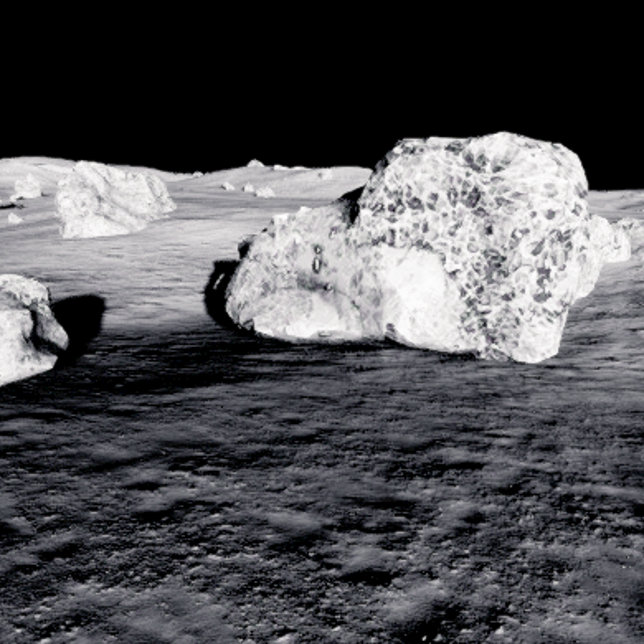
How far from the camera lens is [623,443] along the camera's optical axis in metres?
11.2

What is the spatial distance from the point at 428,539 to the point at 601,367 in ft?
42.0

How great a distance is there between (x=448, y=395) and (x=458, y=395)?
27 centimetres

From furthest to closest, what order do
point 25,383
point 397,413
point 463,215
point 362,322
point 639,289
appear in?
point 639,289 → point 362,322 → point 463,215 → point 25,383 → point 397,413

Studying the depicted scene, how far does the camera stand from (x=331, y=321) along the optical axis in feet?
61.8

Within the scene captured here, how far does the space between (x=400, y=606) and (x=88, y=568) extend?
12.3ft

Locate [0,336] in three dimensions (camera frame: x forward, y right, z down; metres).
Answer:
(13.86, -8.45, 0.41)

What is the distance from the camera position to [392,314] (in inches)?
672

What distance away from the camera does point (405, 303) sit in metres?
16.8

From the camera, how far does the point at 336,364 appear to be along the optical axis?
18.0 meters

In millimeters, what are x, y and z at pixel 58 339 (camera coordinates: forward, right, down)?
(16905, -8450, 604)

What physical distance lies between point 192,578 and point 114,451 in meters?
4.45

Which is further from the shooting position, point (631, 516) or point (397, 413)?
point (397, 413)

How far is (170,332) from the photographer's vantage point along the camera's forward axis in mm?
25627

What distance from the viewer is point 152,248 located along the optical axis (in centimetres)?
4989

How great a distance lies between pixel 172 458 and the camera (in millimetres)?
9618

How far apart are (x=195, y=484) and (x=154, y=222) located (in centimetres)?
5669

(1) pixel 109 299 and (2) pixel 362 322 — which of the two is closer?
(2) pixel 362 322

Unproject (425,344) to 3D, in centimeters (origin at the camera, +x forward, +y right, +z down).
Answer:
(1751, 342, 79)

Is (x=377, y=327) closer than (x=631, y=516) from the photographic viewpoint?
No

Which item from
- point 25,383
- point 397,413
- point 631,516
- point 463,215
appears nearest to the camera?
point 631,516

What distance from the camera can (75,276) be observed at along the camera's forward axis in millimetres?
39761

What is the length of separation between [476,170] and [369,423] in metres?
9.20
